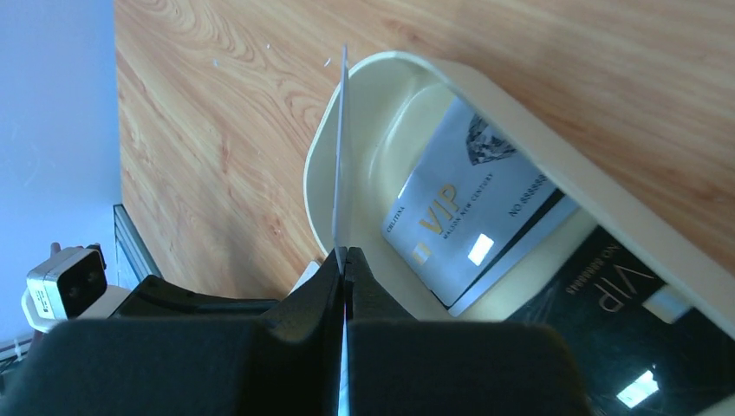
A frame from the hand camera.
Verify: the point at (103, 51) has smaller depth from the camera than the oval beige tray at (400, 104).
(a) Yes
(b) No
b

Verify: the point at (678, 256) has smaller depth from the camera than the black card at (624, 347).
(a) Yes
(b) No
a

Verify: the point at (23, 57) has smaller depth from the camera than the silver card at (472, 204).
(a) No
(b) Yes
a

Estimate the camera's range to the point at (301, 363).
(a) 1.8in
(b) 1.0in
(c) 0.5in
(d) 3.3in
a

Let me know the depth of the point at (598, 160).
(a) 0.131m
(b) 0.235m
a

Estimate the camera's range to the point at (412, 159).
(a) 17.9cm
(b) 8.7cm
a

